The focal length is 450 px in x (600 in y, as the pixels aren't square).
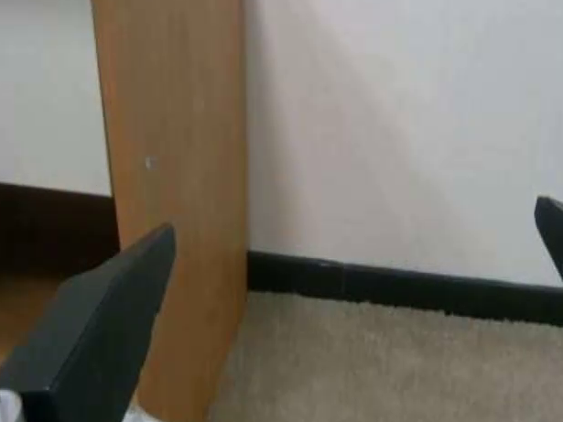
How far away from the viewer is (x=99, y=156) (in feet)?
1.13

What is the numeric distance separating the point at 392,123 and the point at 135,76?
388 millimetres

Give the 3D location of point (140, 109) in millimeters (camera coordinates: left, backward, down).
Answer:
(111, -360, -61)

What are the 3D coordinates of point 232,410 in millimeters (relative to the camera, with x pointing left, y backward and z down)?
(64, -608, 197)

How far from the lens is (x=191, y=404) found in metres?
0.54

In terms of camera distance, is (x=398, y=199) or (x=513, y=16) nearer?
(x=513, y=16)

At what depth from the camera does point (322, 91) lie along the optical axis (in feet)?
2.06

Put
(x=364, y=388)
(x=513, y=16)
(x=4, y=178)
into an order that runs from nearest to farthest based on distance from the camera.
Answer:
1. (x=4, y=178)
2. (x=513, y=16)
3. (x=364, y=388)

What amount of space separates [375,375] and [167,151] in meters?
0.39

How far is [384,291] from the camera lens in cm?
72.4

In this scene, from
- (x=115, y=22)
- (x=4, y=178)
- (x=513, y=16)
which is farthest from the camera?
(x=513, y=16)

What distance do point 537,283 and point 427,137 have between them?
10.07 inches

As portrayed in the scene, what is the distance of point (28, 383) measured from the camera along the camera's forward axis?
0.08 meters

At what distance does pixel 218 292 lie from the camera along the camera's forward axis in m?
0.60

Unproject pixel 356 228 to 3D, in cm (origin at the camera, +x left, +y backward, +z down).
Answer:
(-11.9, -69.5, 2.0)

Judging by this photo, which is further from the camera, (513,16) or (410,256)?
(410,256)

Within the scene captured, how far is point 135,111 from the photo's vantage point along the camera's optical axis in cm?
35.1

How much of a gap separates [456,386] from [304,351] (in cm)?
22.2

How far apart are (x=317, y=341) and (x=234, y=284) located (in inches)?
5.63

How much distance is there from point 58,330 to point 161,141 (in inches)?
12.72

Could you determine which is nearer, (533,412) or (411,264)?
(533,412)

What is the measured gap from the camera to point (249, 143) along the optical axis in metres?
0.68

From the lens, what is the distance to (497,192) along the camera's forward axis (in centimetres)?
62.5
